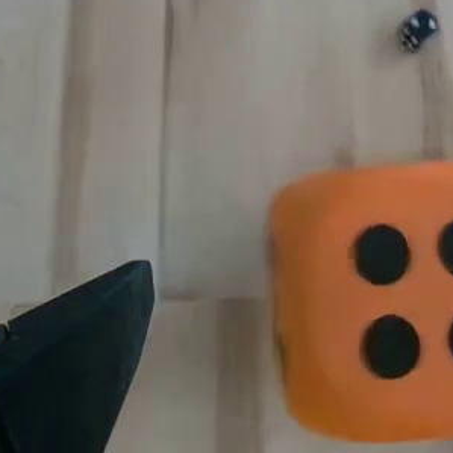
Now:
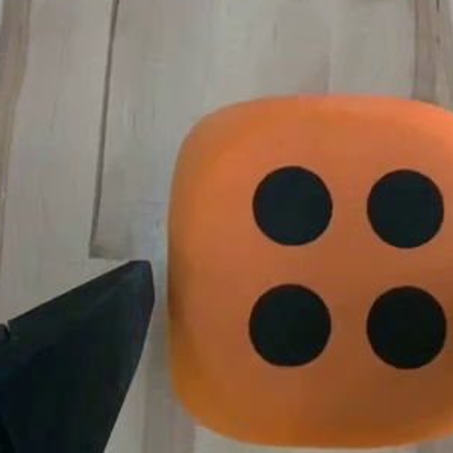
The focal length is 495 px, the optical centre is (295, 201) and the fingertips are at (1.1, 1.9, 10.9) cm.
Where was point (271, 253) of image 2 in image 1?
[371, 292]
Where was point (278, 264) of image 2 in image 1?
[376, 300]
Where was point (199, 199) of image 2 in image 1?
[310, 253]
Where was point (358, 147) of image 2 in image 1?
[424, 204]
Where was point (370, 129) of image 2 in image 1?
[433, 189]
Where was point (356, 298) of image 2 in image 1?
[437, 321]
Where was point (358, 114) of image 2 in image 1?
[423, 178]
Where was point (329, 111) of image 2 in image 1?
[398, 177]
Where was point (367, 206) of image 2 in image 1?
[436, 249]
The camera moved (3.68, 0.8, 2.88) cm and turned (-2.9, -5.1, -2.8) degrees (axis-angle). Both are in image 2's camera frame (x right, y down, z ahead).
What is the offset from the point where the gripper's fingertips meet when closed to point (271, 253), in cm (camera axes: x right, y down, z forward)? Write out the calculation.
Same point in image 1: (371, 292)
Lens distortion: small
With the camera's turn undone = (371, 292) rotated by (2.9, 5.1, 2.8) degrees = (412, 272)
Disparity in x = 412 − 271 = 141 px
Pixels from centre = 412 − 295 = 117 px
Depth = (focal length × move right − pixels from centre × move ahead) / disparity = (495 × 3.68 − 117 × 2.88) / 141 = (1821.6 − 336.96) / 141 = 1484.64 / 141 = 10.5 cm
Right of the camera = (x − centre x) × depth / focal length = (271 − 295) × 10.5 / 495 = -0.5 cm
Down from the camera = (y − centre y) × depth / focal length = (253 − 201) × 10.5 / 495 = 1.1 cm
Offset = (right, down, depth) − fingertips = (-0.5, 1.1, 10.5) − (1.1, 1.9, 10.9) = (-1.6, -0.8, -0.4) cm
Between the fingers? yes
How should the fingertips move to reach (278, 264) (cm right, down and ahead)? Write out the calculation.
Same point in image 1: (376, 300)
Lens distortion: small
With the camera's turn undone = (376, 300) rotated by (2.9, 5.1, 2.8) degrees = (417, 281)
Disparity in x = 417 − 278 = 139 px
Pixels from centre = 417 − 295 = 122 px
Depth = (focal length × move right − pixels from centre × move ahead) / disparity = (495 × 3.68 − 122 × 2.88) / 139 = (1821.6 − 351.36) / 139 = 1470.24 / 139 = 10.6 cm
Right of the camera = (x − centre x) × depth / focal length = (278 − 295) × 10.6 / 495 = -0.4 cm
Down from the camera = (y − centre y) × depth / focal length = (264 − 201) × 10.6 / 495 = 1.3 cm
Offset = (right, down, depth) − fingertips = (-0.4, 1.3, 10.6) − (1.1, 1.9, 10.9) = (-1.5, -0.6, -0.3) cm
Between the fingers? yes
